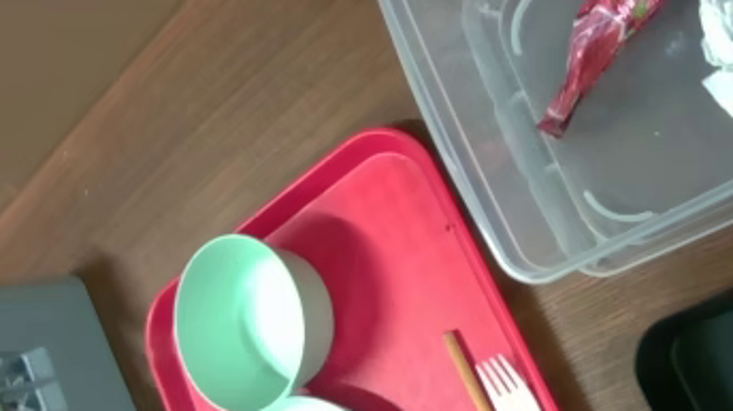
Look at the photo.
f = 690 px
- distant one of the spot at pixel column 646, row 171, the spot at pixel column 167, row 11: the spot at pixel column 167, row 11
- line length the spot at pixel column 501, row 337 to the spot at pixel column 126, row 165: 0.370m
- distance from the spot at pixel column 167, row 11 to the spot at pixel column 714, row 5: 0.417m
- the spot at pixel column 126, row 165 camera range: 0.615m
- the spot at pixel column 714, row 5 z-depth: 0.314m
